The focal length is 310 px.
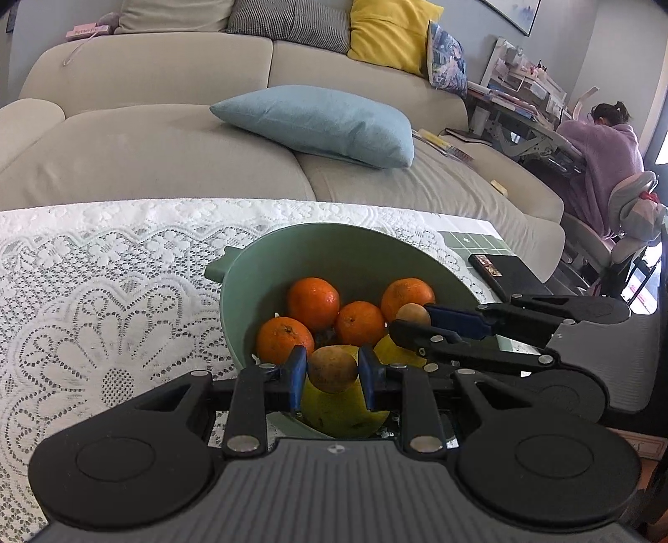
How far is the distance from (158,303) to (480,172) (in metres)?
1.112

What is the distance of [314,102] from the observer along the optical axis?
59.7 centimetres

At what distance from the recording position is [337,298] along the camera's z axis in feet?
0.844

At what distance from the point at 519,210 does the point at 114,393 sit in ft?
3.495

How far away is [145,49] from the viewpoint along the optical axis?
0.683m

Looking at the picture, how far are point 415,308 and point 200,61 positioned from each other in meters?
1.086

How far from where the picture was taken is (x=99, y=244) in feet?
0.909

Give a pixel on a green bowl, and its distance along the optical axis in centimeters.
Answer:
(317, 228), 25.7 centimeters

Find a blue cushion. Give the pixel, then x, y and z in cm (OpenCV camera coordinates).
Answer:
(322, 123), at (-2.8, -31.8, 58.0)

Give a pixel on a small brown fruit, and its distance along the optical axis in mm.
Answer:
(333,367), 140 mm

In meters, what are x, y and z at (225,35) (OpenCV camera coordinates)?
(-0.390, -0.859, 0.795)

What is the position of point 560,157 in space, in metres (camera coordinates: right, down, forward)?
(1.030, -0.559, 1.075)

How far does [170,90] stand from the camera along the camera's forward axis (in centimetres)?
78.7

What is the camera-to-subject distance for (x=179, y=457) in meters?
0.051

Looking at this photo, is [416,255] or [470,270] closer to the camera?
[416,255]

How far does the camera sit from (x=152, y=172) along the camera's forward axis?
422mm

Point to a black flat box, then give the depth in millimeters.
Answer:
(498,272), 443 millimeters

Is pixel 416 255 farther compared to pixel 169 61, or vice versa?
pixel 169 61

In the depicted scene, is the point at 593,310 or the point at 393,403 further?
the point at 593,310

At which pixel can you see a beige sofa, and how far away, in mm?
(167, 137), 515 mm

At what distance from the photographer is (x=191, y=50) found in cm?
76.0

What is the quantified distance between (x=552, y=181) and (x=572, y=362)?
62.93 inches
